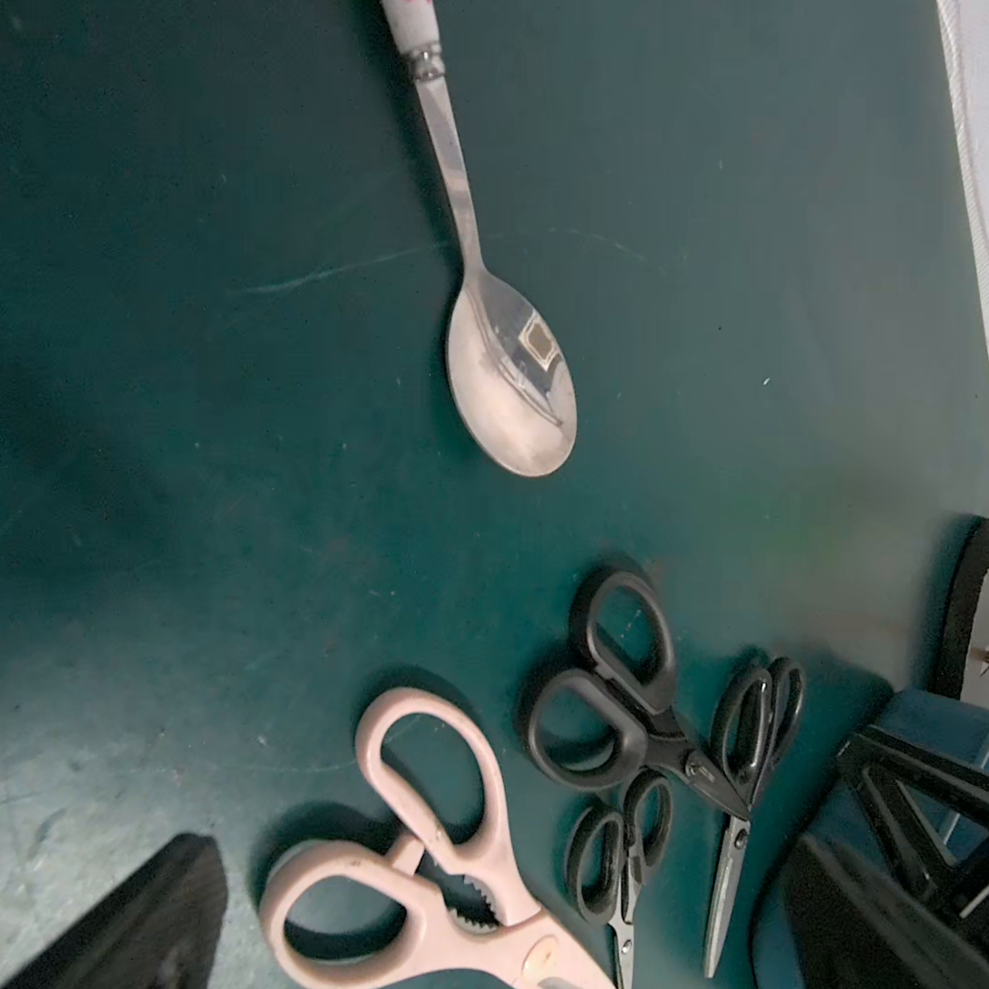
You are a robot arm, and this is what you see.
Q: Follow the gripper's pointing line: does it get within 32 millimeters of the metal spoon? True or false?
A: false
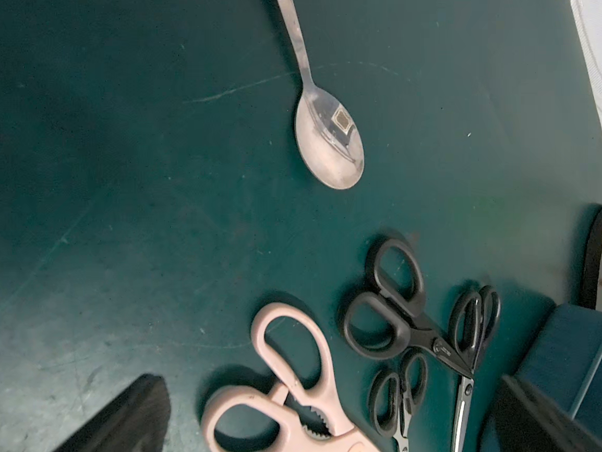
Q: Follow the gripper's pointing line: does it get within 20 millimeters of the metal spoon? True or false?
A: false
